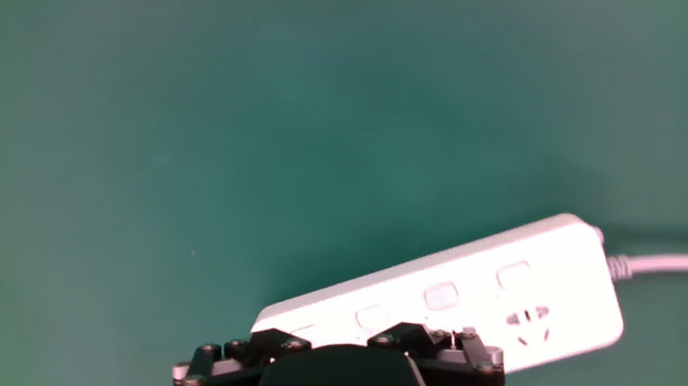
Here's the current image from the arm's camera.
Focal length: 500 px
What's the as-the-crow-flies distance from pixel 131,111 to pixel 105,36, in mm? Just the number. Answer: 44
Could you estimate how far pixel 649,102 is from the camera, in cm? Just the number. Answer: 27.8
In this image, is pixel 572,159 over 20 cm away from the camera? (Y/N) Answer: Y
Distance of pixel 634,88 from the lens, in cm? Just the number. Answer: 27.7
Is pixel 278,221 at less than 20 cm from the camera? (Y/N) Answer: N
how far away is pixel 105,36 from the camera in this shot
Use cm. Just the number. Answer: 29.1
